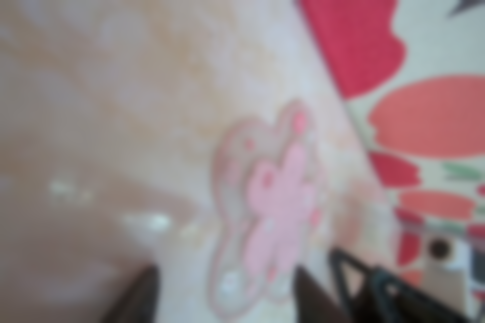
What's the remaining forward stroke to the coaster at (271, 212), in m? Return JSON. {"result_m": 0.060}
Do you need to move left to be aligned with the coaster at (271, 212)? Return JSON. {"result": false}
